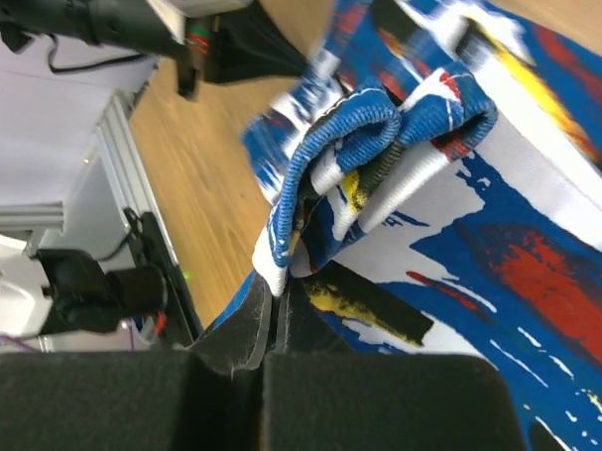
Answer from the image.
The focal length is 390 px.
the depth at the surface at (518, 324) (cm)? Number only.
23.3
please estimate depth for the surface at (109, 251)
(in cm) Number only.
60.3
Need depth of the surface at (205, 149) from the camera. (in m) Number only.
0.431
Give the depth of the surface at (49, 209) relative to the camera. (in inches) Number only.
28.2
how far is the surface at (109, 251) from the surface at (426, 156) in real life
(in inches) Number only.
23.5
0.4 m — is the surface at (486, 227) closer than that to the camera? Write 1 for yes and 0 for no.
1
